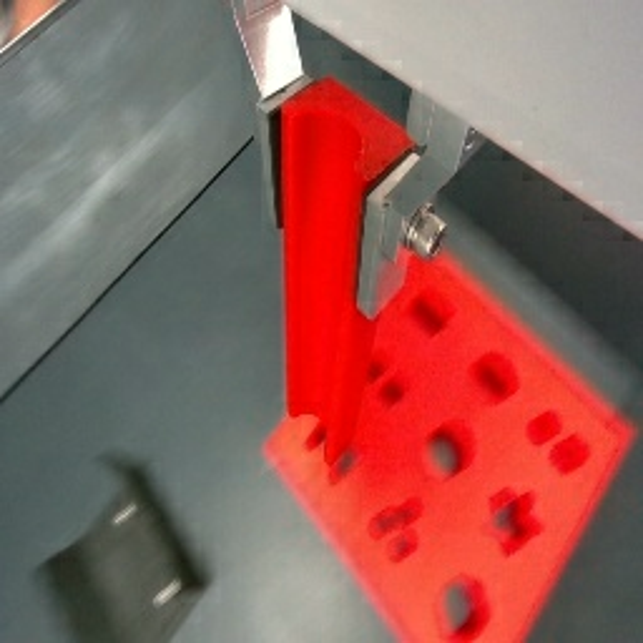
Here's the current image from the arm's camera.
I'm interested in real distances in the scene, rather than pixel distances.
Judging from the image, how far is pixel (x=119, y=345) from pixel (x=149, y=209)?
13.4 centimeters

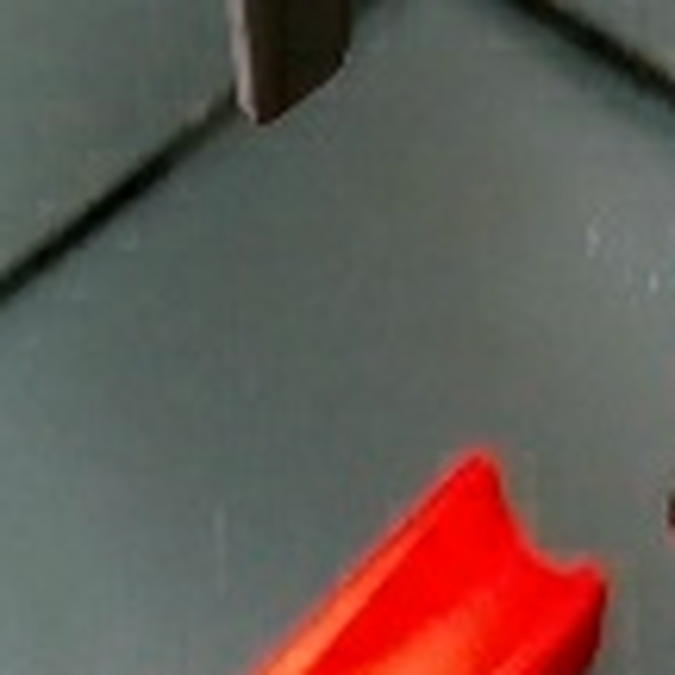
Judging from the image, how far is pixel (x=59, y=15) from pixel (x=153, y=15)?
2.7 centimeters

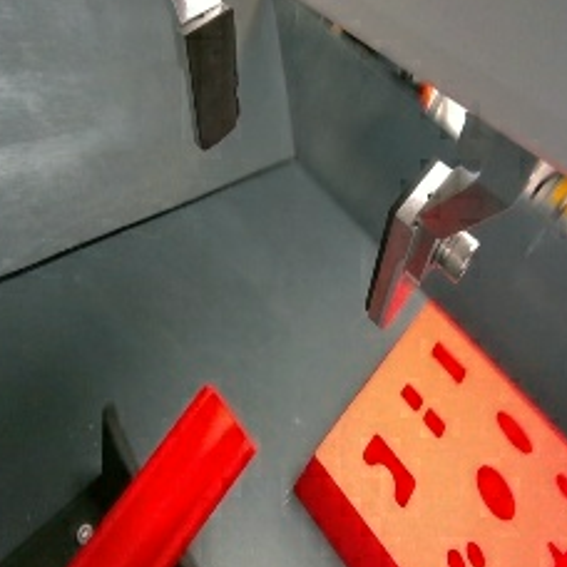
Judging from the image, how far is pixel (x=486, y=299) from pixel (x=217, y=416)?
40.8 centimeters

